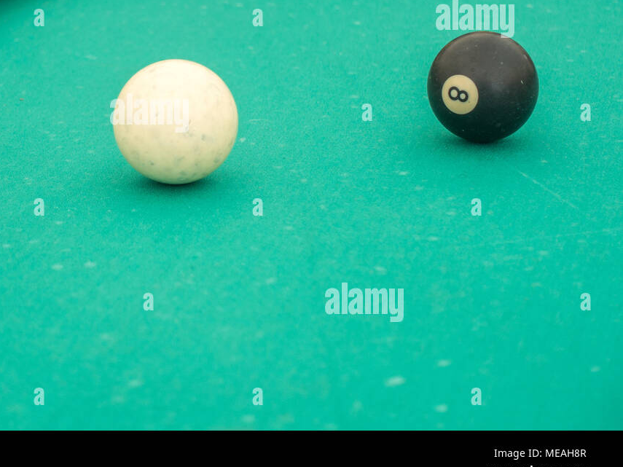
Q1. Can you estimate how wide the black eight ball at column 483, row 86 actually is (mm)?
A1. 56 millimeters

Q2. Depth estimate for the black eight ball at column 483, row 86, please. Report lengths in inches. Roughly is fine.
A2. 31 inches

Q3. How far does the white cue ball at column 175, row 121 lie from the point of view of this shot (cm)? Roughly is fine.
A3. 74 centimeters

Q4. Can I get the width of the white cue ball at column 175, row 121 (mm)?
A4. 58 millimeters

